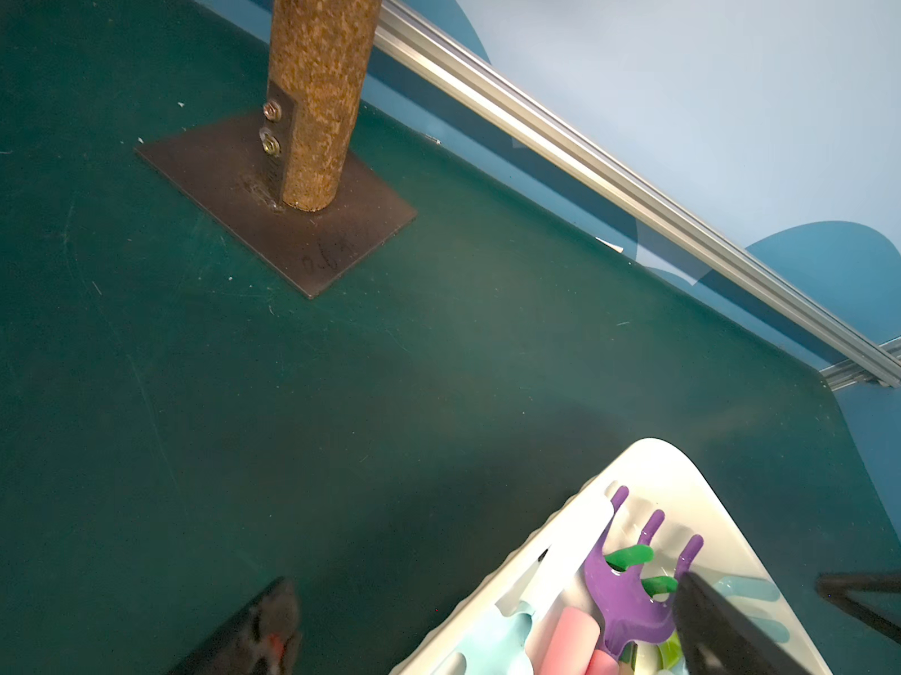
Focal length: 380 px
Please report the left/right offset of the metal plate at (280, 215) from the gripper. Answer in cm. Left by 14.8 cm.
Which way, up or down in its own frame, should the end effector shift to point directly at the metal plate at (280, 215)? Up.
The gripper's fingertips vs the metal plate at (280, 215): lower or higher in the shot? Lower.
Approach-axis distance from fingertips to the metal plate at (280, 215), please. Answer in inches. About 8.8 in.
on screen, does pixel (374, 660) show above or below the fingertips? Below.
